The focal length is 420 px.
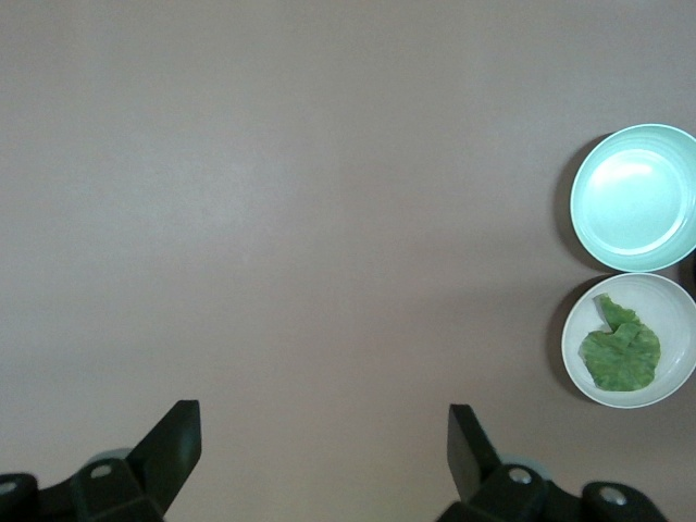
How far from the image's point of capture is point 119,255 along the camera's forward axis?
0.605m

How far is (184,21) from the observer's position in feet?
1.850

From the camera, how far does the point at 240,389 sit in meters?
0.630

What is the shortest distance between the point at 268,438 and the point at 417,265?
34.5 centimetres

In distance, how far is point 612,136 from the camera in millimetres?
549

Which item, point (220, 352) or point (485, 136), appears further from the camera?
point (220, 352)

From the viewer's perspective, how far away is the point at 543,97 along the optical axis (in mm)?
572

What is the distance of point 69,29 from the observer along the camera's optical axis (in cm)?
56.7

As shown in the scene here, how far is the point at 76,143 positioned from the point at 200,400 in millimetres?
410

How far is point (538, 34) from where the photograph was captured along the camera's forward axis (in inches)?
22.13

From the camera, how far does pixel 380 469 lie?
64.3 centimetres

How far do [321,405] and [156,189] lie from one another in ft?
1.291

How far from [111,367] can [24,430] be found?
17.4 cm

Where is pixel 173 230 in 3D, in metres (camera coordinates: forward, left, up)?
(0.600, 0.254, 0.051)

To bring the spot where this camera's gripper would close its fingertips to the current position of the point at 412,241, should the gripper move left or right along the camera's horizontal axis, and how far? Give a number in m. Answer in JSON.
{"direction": "right", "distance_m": 0.097}

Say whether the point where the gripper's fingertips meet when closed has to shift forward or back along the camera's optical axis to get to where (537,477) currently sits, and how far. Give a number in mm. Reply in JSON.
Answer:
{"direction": "back", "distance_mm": 60}

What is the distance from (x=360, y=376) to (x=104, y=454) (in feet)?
1.359

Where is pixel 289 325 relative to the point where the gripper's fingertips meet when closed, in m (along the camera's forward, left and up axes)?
(0.452, 0.080, -0.026)

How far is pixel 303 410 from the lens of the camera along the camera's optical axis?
0.633 metres

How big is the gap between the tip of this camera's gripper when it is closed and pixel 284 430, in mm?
517

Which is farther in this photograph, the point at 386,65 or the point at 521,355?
the point at 521,355

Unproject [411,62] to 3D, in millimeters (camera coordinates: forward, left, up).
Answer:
(568, -81, 275)

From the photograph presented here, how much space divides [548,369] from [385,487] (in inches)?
12.06

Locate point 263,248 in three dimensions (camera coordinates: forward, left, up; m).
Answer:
(0.602, 0.125, 0.024)
